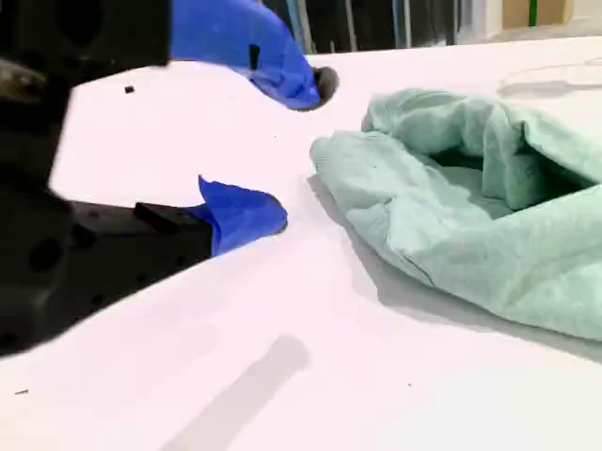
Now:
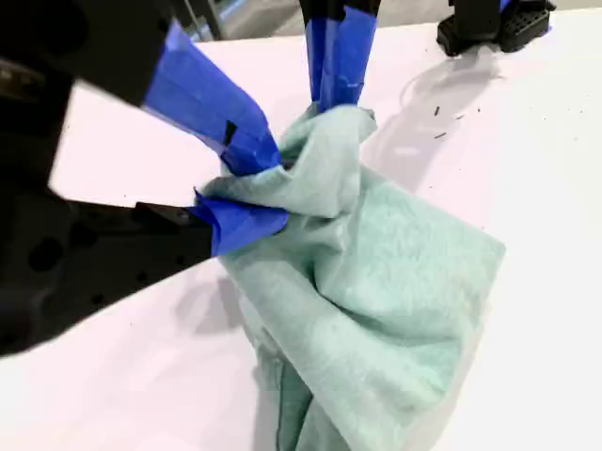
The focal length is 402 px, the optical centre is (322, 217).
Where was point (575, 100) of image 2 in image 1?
out of view
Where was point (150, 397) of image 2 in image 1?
[271, 280]
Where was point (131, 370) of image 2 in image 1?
[254, 255]
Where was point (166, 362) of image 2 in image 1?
[293, 253]
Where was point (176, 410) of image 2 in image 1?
[300, 294]
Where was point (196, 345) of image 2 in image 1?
[329, 243]
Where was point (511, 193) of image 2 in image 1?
out of view
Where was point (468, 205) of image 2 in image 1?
out of view
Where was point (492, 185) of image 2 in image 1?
out of view
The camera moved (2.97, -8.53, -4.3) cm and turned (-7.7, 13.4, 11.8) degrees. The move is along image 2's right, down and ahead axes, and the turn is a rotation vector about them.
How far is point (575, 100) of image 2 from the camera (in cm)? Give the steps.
Match in image 1: out of view, so can't triangulate
Depth by eye ≈ 31.5 cm
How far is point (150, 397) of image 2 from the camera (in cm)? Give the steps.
Match in image 1: (271, 280)
Lens distortion: too large to triangulate
Depth by eye ≈ 20.8 cm
